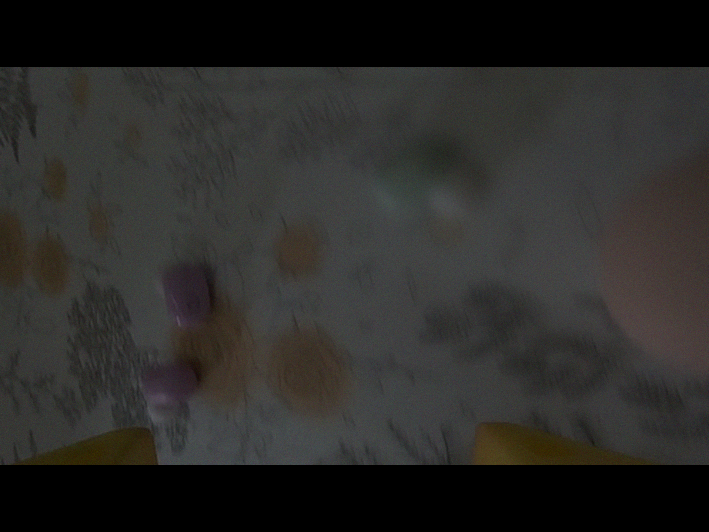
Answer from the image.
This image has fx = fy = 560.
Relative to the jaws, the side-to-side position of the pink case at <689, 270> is 6.6 centimeters to the right.
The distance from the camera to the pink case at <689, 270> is 9.7 centimeters.
